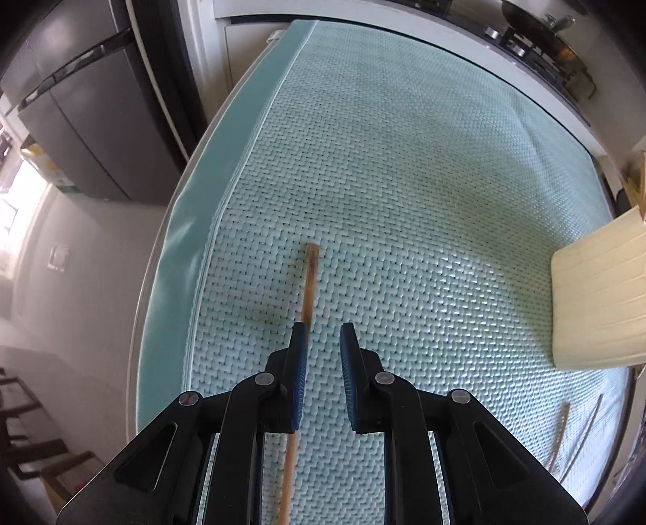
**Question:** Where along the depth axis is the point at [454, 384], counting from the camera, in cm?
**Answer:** 13.1 centimetres

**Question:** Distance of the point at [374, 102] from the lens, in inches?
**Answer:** 7.8 inches

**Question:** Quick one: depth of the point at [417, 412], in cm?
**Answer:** 6.1 centimetres

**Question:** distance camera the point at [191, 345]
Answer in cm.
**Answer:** 12.3 centimetres

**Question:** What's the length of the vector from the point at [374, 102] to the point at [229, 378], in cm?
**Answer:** 25.5 centimetres

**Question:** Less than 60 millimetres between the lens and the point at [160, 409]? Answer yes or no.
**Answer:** no

